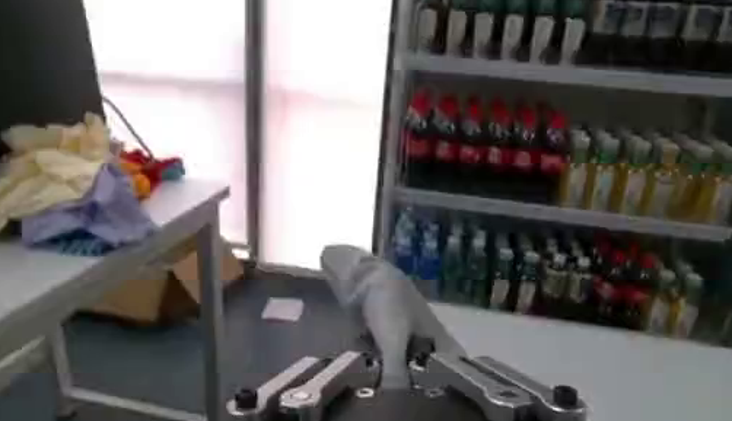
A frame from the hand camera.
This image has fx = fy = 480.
- Give the depth of the point at [445, 236] relative to the camera.
[A] 5.38 m [B] 1.46 m [C] 2.80 m [D] 0.76 m
- B
- Between the point at [107, 261] and the point at [726, 325], what's the distance?
[A] 0.91 m [B] 1.42 m
- B
- Which is the closer of the two, the point at [726, 325] or the point at [263, 185]?
[A] the point at [726, 325] [B] the point at [263, 185]
- A
- Between the point at [190, 327] and the point at [445, 236], what's the distance?
[A] 2.11 m [B] 1.04 m
- B
